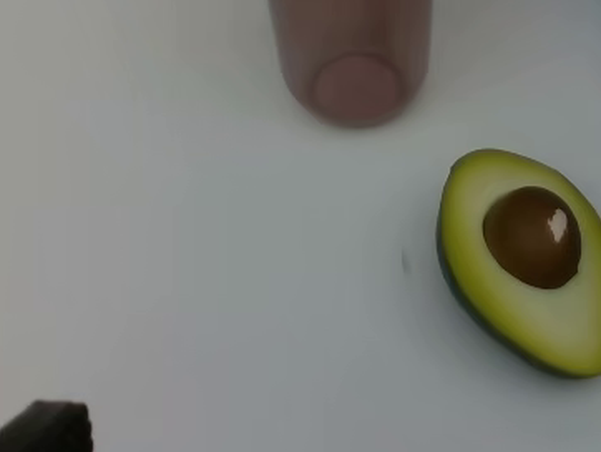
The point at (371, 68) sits 39 cm from the camera.
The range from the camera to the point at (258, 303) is 38 cm.
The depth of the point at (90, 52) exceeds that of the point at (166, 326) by 7 cm.
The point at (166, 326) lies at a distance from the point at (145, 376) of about 2 cm.
